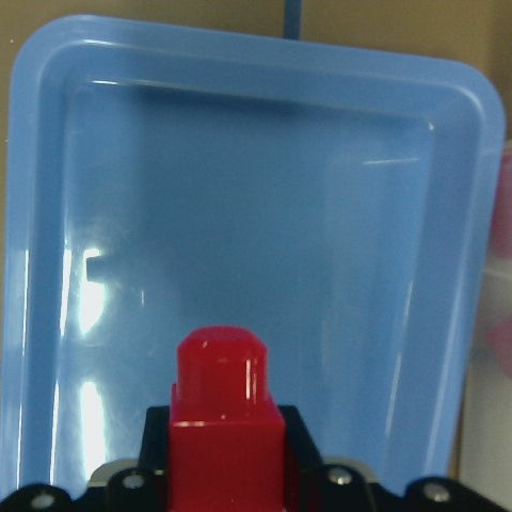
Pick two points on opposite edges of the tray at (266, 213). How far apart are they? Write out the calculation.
Real size ~ 26.8 cm
Edges: (6, 256), (480, 272)
Size in the image = sqrt((480 - 6)**2 + (272 - 256)**2) = 474 px
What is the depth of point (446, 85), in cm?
27.4
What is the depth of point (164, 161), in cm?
29.9
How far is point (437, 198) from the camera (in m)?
0.296
